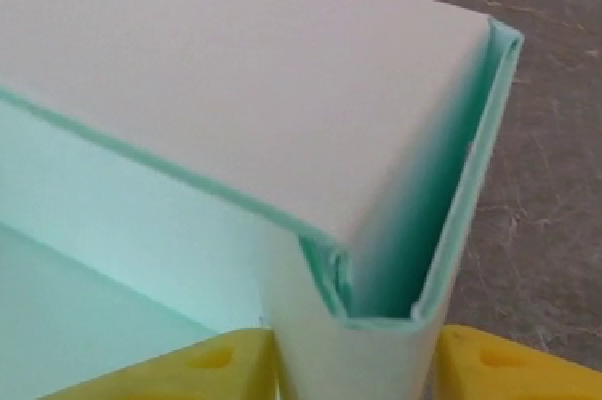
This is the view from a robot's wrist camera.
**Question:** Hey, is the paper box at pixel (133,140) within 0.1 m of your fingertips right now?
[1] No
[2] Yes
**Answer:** 2

